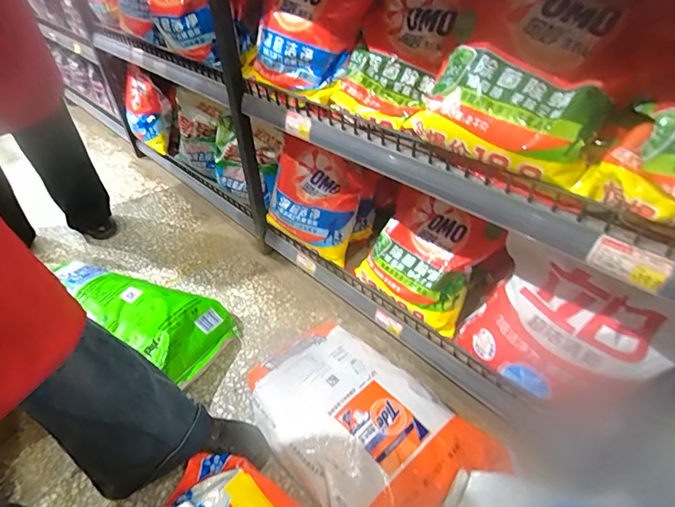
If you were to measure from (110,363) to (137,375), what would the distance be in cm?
6.1

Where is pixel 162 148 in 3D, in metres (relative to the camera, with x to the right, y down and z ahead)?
(-0.661, -0.395, 1.480)

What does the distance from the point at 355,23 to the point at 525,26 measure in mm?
319

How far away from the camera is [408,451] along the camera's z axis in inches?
27.47

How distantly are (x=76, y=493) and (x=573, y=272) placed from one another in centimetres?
98.9

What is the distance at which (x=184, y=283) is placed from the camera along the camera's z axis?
1.165m

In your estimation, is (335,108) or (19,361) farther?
(335,108)

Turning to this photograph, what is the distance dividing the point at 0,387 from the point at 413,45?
0.763 meters

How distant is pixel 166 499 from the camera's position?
74.2cm

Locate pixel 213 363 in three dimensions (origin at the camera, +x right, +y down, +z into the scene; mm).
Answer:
(-303, 265, 955)

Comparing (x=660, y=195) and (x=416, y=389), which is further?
(x=416, y=389)

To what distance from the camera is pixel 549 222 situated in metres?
0.552

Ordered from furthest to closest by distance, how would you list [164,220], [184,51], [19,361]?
[164,220] > [184,51] > [19,361]

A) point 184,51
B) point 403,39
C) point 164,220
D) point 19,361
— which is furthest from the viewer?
point 164,220

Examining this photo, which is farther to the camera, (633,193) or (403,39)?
(403,39)

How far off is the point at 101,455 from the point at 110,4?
124.9 cm

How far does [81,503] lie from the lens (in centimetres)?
73.1

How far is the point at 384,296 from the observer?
948 millimetres

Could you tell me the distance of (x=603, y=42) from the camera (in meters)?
0.514

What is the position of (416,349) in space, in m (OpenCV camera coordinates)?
(0.170, 0.214, 0.922)

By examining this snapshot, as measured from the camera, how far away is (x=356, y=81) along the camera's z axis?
0.733m

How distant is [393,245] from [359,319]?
0.237m

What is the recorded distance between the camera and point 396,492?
2.189ft
